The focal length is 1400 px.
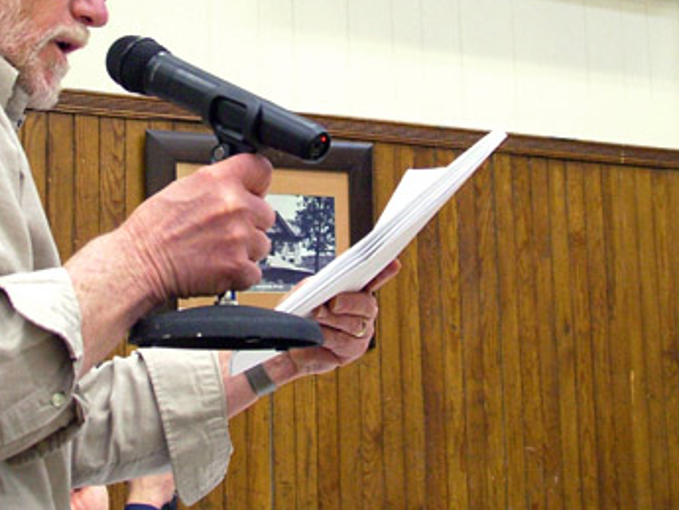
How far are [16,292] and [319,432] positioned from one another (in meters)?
2.72

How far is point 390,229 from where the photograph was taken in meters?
1.39

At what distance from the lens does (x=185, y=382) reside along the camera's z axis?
59.5 inches

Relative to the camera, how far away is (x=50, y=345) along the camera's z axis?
40.8 inches

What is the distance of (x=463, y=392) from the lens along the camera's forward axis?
156 inches

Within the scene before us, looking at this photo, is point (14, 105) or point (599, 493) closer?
point (14, 105)

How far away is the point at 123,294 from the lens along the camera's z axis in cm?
110

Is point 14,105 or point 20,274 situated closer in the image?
point 20,274

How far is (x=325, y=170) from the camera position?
3.77 m

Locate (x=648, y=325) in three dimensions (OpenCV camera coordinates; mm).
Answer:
(949, 215, 4334)

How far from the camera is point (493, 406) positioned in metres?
4.01

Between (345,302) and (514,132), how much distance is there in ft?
8.73

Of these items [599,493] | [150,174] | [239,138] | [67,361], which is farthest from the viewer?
[599,493]

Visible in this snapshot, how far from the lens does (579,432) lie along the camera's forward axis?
4155mm

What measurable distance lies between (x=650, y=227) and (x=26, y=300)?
11.7 feet

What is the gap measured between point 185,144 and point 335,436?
867 millimetres

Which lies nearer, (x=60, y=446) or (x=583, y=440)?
(x=60, y=446)

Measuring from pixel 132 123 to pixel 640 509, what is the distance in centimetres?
192

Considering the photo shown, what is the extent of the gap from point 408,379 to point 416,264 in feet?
1.04

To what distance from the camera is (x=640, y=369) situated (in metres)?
4.30

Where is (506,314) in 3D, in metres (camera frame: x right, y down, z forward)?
(0.48, 0.17, 4.06)

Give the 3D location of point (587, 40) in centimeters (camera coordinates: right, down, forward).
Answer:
(77, -67, 433)

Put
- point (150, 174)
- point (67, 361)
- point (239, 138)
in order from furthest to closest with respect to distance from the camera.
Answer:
point (150, 174) > point (239, 138) > point (67, 361)
